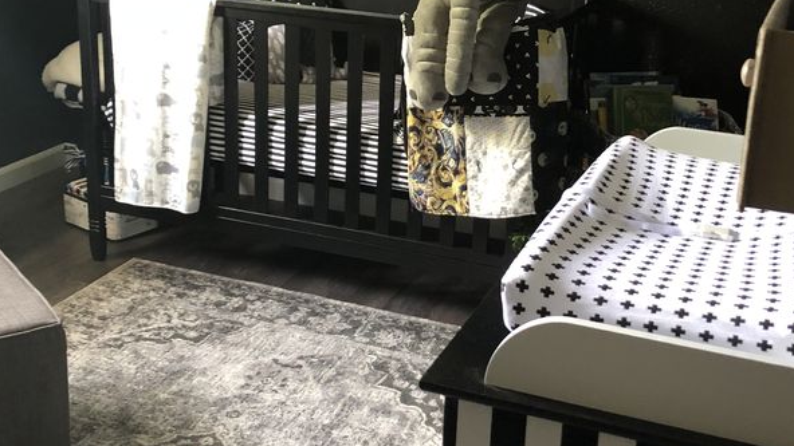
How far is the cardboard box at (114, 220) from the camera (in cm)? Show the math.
Edge pixels: (66, 185), (149, 233)
True size ≈ 31.8 cm
Size in the image = √((149 − 66)² + (233 − 185)²) = 96 px
Focal length ≈ 1060 px
Depth = focal length × true size ÷ size in the image = 1060 × 31.8 ÷ 96 = 351.1 cm
